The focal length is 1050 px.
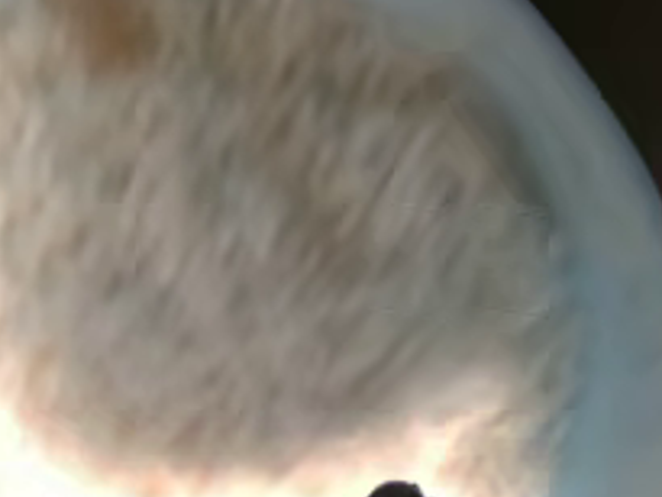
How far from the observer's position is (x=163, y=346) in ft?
0.406

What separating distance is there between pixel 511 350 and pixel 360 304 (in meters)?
0.017

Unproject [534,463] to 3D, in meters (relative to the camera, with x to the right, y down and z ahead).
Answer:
(0.022, 0.024, 0.115)

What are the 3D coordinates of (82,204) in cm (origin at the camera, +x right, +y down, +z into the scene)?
(-2.6, -0.5, 12.2)

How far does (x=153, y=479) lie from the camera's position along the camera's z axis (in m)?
0.128

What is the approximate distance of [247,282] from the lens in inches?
4.69

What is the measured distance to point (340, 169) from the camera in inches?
4.46

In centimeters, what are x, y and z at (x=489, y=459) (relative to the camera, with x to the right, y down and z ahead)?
(1.8, 2.3, 11.6)

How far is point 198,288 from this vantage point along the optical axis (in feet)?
0.396

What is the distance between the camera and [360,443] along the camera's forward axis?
0.120 m

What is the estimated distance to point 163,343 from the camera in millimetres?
124

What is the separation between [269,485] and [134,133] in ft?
0.138

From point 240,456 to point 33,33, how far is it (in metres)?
0.051

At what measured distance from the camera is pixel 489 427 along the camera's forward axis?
4.55 inches

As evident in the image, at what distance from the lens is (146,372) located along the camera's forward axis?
125mm

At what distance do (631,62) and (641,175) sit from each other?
13 millimetres
